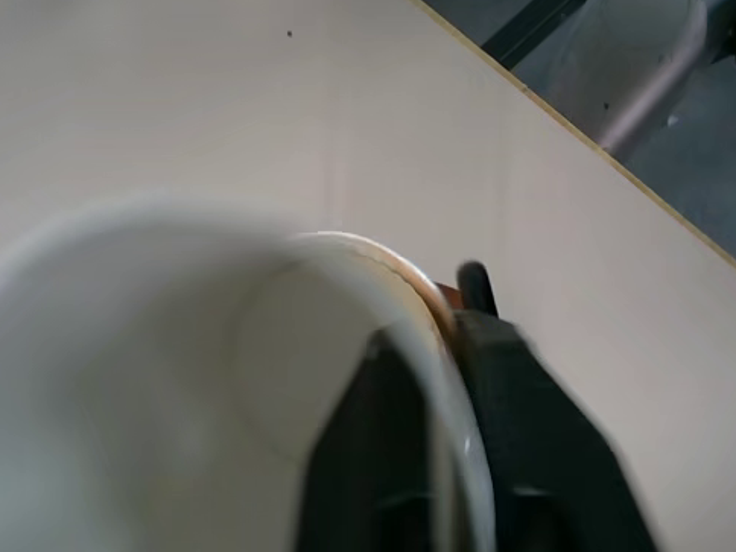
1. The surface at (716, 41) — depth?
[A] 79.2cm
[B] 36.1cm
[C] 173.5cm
[B]
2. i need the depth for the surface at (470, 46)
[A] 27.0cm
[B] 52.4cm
[A]
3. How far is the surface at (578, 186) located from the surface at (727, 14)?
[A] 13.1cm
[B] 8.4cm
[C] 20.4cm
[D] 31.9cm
[C]
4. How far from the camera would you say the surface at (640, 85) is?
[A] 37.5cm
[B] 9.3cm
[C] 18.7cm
[A]
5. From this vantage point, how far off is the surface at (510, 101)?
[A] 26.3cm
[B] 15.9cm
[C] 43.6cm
[A]
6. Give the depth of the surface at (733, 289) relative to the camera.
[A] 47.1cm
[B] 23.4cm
[B]
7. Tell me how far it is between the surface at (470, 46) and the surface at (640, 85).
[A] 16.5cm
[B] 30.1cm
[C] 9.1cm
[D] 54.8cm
[A]
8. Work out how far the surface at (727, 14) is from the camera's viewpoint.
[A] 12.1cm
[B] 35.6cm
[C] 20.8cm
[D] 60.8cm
[B]
